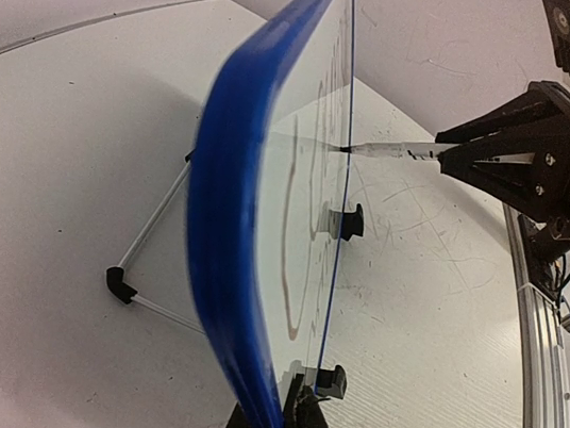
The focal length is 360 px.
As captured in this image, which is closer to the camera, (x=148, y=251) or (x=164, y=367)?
(x=164, y=367)

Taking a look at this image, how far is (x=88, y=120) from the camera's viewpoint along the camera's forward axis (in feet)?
0.948

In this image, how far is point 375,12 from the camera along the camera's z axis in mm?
595

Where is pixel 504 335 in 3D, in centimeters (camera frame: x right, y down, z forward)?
(27.0, 14.9, 37.2)

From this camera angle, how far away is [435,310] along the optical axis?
34.2 centimetres

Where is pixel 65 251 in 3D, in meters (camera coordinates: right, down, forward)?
(-0.146, 0.025, 0.210)

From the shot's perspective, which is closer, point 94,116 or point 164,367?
point 164,367

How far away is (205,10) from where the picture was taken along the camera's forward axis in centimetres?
56.3

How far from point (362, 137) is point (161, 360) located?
15.84 inches

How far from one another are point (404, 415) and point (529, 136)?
0.222m

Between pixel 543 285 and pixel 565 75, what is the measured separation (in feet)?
1.499

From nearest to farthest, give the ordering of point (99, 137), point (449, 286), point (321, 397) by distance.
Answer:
point (321, 397) < point (99, 137) < point (449, 286)

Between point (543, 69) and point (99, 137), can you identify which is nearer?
point (99, 137)

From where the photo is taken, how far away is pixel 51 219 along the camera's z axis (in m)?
0.218

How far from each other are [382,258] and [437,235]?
12.4 cm

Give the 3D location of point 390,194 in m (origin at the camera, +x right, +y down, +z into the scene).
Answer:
(0.132, -0.024, 0.438)

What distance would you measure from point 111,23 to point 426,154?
0.446m

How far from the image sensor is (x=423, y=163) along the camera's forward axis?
549 mm

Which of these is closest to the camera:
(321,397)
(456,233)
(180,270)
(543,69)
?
(321,397)

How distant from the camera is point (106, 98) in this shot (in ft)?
1.042

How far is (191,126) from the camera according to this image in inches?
13.73

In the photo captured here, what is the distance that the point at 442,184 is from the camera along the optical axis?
53.5 cm

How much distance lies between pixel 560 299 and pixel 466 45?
48.0 cm
